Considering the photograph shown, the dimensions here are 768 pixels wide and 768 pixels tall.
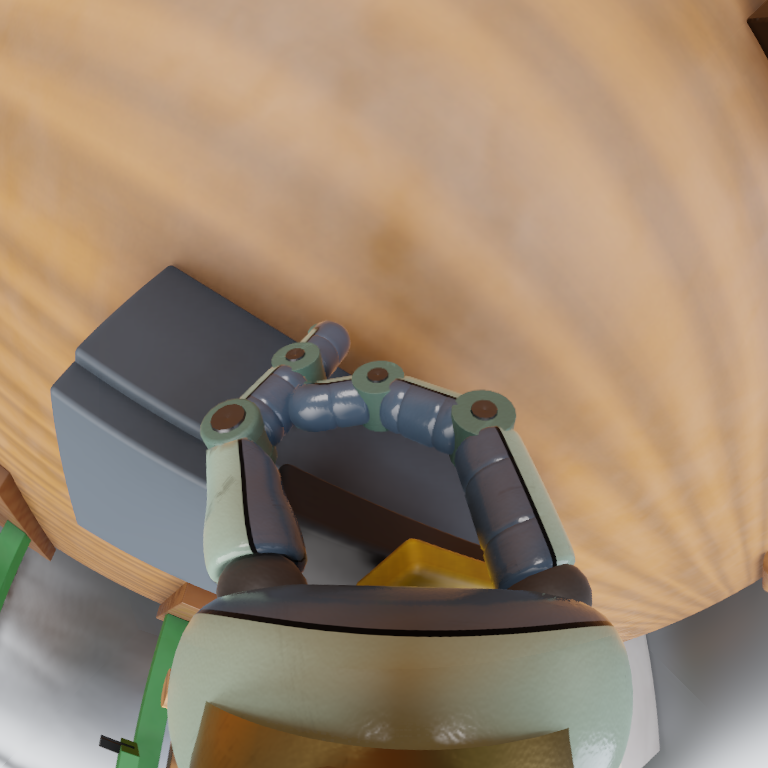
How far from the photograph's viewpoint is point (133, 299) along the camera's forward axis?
101 millimetres

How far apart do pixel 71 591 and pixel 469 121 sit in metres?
2.021

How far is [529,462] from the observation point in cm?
5.3

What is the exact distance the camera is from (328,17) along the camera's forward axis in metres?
0.067

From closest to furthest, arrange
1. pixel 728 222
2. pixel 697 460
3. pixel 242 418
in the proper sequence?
pixel 242 418
pixel 728 222
pixel 697 460

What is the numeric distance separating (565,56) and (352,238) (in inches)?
3.75

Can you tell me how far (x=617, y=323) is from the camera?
127 millimetres

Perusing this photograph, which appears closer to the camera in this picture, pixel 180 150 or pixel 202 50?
pixel 202 50

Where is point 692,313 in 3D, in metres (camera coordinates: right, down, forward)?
(0.137, -0.031, 0.118)

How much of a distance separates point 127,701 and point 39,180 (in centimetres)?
195.5

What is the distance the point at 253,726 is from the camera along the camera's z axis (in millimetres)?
17

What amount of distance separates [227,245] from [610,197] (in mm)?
137

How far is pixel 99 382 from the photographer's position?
0.273 feet

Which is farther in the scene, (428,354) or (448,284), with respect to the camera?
(428,354)

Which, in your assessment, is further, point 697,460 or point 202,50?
point 697,460

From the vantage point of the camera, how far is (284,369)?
75mm

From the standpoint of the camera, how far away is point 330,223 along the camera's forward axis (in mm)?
113

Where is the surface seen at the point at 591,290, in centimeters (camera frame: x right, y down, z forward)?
(7.9, -3.6, 12.0)

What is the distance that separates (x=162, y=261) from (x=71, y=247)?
0.188 ft

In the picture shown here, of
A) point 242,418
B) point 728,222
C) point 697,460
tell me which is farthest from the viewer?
point 697,460

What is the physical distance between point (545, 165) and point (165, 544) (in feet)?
0.670

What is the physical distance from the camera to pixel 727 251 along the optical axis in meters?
0.097

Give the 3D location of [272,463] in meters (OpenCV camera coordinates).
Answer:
(-0.019, 0.014, 0.060)
